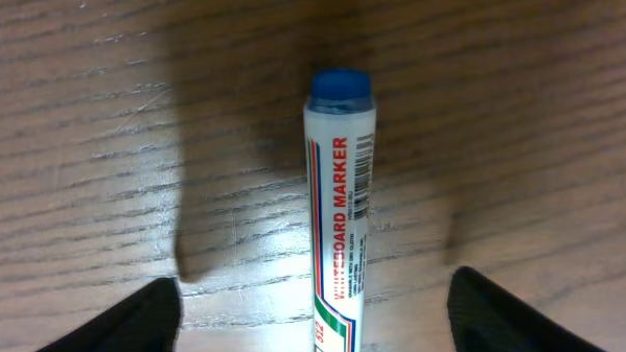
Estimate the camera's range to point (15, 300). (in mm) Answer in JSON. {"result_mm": 106}
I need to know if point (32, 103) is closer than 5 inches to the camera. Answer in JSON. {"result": true}
